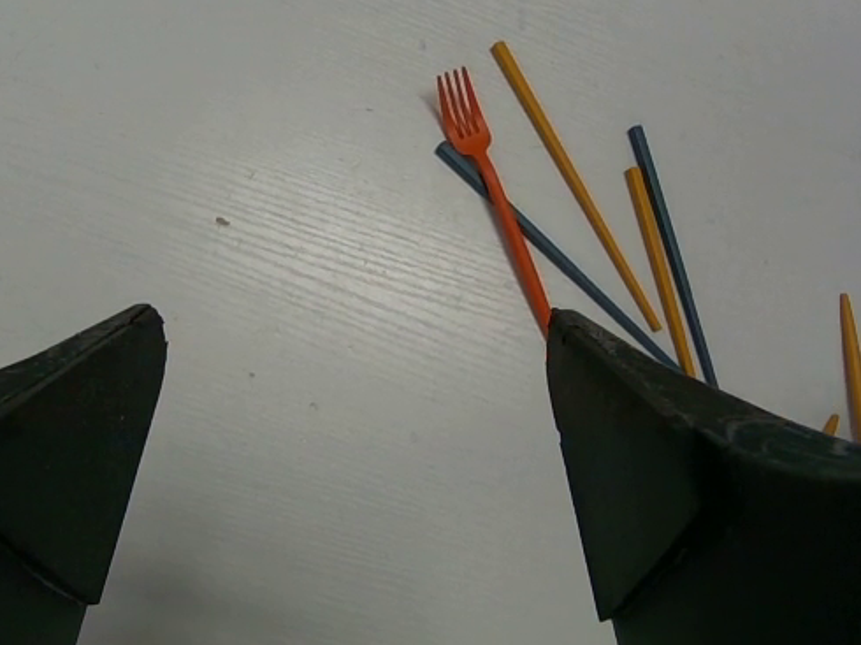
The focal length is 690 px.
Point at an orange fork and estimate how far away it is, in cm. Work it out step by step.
Location: (463, 120)
Endpoints: (446, 75), (539, 327)
Span in pixels = sqrt((539 - 446)^2 + (327 - 75)^2) = 269 px
True span ≈ 14.9 cm
Distance from the camera = focal length * true span / span in pixels = 690 * 14.9 / 269 = 38.2 cm
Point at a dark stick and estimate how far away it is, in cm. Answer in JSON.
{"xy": [447, 152], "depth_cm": 38.4}
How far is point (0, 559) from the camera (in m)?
0.087
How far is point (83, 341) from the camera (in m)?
0.119
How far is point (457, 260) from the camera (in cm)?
37.6
